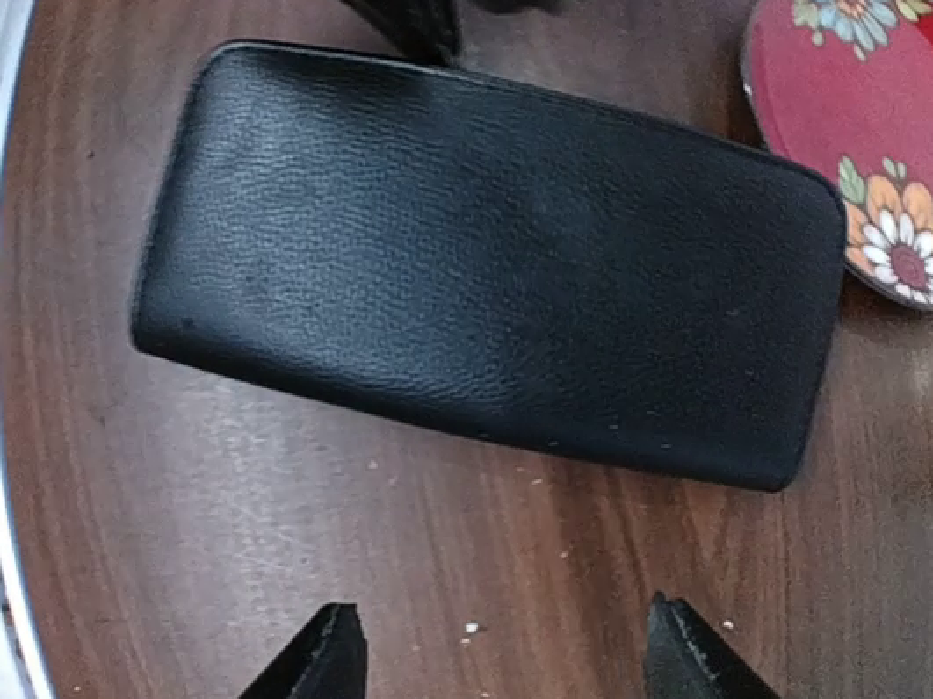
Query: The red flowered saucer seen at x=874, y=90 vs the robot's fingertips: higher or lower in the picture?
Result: Higher.
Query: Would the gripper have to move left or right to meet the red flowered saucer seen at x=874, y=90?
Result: Right.
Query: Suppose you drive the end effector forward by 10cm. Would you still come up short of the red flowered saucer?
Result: Yes.
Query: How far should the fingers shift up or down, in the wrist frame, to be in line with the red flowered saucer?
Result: Up 9.2cm.
